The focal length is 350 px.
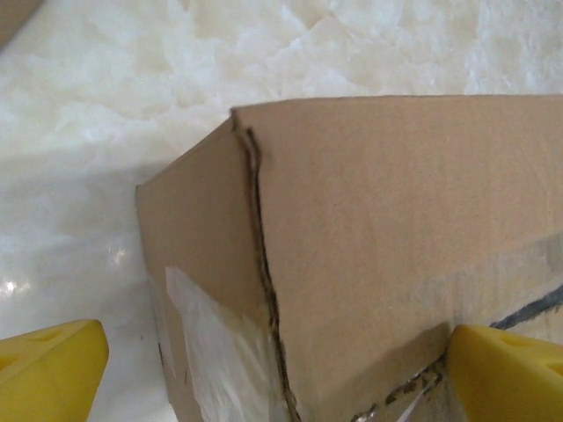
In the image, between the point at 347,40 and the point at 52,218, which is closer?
the point at 52,218

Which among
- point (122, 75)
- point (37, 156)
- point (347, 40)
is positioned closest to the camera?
point (37, 156)

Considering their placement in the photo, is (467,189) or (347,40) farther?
(347,40)

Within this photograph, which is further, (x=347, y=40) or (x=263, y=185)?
(x=347, y=40)

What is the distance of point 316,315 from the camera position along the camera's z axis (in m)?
0.071

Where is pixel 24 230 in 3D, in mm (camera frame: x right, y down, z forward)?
(-132, 9, 179)

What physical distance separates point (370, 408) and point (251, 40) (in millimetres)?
238

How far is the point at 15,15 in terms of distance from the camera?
170 millimetres

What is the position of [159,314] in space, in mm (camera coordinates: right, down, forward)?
(-64, 55, 189)

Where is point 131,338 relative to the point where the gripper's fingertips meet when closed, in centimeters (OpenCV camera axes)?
(-8.5, 3.9, 10.7)

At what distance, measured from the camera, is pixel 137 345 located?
7.95 inches

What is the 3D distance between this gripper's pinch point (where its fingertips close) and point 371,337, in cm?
2.6

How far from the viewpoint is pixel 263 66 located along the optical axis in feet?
0.813

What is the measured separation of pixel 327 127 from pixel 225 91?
0.183m

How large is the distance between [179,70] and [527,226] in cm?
20.4

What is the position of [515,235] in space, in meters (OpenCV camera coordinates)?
(0.070, 0.006, 0.100)

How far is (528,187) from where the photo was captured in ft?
0.334

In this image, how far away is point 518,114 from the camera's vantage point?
0.099 metres

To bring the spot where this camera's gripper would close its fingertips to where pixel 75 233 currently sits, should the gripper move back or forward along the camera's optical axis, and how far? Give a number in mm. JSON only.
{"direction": "forward", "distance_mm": 96}

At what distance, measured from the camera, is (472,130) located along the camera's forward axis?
89mm

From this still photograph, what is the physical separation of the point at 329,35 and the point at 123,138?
0.181m

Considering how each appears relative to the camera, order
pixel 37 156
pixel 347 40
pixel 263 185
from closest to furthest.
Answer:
pixel 263 185, pixel 37 156, pixel 347 40

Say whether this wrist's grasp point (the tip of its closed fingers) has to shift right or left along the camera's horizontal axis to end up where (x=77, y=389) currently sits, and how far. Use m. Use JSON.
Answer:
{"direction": "left", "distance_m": 0.048}

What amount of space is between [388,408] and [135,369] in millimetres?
166

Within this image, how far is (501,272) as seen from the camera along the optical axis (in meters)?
0.097

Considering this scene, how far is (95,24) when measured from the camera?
198mm

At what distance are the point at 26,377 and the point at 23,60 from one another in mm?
183
